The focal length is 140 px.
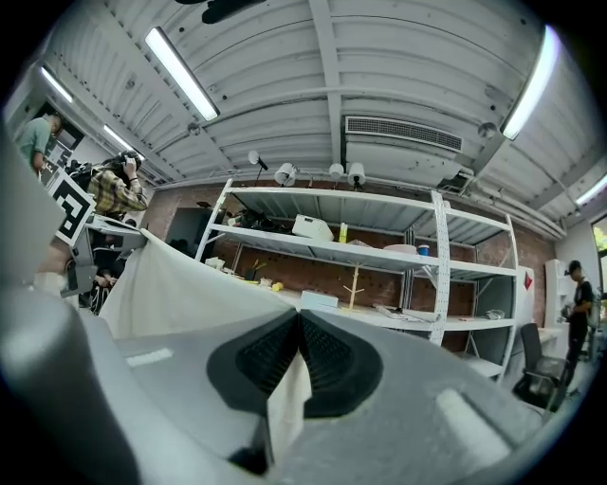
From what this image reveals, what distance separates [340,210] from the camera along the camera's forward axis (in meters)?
1.284

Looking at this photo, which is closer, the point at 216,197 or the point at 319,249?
the point at 319,249

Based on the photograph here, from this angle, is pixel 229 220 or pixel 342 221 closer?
pixel 229 220

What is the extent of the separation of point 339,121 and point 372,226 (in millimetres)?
1147

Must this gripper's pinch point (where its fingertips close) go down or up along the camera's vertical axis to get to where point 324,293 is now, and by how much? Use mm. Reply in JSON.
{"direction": "down", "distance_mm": 509}

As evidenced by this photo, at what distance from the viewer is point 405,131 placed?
97.2 centimetres

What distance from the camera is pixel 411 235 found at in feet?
4.365

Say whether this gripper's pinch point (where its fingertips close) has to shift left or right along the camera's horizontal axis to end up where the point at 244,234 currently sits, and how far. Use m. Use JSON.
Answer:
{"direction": "left", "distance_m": 0.458}

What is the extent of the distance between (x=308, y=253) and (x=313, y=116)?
154.4 cm

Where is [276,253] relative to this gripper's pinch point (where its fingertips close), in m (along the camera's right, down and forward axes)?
(-0.283, 0.114, 1.588)

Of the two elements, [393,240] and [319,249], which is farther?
[393,240]

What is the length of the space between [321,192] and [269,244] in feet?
2.337

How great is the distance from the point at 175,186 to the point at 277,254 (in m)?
3.466

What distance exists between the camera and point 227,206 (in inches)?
84.88

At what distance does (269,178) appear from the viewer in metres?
2.118

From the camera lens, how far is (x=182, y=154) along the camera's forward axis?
7.234 feet

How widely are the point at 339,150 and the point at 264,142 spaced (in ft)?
3.603

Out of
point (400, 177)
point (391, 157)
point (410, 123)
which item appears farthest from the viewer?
point (400, 177)

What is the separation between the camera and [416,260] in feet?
2.489

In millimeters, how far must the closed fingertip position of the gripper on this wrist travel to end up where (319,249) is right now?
1071

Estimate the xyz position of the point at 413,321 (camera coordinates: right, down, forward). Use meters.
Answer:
(0.669, 0.486, 0.646)

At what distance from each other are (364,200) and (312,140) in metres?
1.251

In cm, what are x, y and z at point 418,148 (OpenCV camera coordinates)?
(121.5, -94.2, 107.5)

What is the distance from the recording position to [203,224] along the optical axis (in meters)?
1.550

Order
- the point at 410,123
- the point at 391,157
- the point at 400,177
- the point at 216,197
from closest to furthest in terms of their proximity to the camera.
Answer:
the point at 410,123, the point at 391,157, the point at 400,177, the point at 216,197

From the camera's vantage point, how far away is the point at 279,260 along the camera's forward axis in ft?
5.449

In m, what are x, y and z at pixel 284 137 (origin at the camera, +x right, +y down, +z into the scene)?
(-0.225, -1.381, 1.699)
